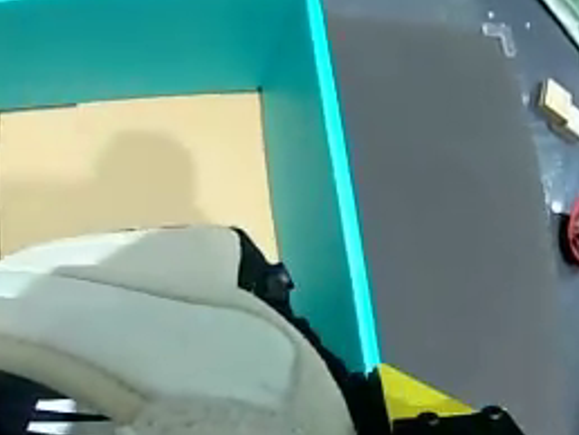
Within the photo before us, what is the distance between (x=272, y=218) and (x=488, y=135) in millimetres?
231

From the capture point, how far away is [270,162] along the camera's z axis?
0.347 metres

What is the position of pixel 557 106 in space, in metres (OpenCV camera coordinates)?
(0.910, -0.377, 1.408)

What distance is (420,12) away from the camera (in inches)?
54.39

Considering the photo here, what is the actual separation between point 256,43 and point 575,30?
1.851 m

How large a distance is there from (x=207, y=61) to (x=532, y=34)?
163.3 cm

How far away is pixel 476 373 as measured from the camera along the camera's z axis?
1.251 feet

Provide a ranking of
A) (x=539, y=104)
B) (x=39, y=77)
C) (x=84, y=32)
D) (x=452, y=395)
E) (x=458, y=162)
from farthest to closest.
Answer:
(x=539, y=104) > (x=458, y=162) > (x=452, y=395) > (x=39, y=77) > (x=84, y=32)

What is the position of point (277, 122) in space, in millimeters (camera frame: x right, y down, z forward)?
(-9, -64, 317)

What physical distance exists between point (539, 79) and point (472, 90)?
1301mm

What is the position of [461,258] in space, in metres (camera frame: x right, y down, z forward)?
(0.149, 0.037, 0.396)

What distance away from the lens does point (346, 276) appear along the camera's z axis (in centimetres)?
22.5

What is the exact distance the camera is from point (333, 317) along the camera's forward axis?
24.7 centimetres

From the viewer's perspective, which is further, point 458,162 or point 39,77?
point 458,162

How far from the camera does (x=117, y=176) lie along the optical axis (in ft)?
1.077

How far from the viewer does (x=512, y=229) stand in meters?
0.415

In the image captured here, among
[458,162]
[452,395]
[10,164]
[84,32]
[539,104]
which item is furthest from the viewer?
[539,104]

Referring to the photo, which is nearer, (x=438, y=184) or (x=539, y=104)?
(x=438, y=184)

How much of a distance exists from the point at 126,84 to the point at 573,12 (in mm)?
1964

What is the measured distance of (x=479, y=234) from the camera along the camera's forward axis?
0.405 meters

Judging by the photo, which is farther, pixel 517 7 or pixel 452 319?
pixel 517 7

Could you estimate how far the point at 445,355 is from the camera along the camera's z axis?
0.377 m

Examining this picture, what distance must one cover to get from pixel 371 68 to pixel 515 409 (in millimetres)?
346
